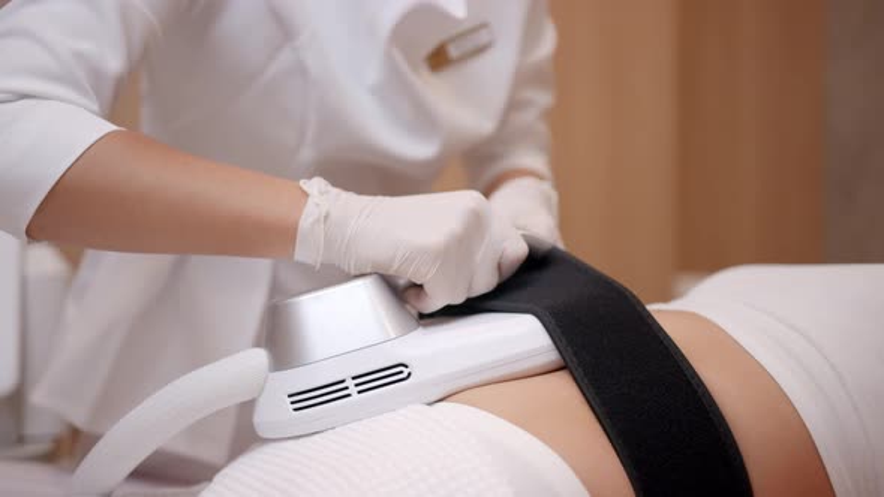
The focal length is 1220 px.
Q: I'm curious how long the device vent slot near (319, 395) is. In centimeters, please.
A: 4.4 centimeters
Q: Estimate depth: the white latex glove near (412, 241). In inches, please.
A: 38.4 inches
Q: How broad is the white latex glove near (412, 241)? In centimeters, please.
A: 8.6 centimeters
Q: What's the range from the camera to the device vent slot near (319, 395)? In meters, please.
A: 0.898 meters
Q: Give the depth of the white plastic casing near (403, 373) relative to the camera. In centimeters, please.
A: 89.9 centimeters
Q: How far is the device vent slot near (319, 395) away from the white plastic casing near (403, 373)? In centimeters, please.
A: 6.4 centimeters
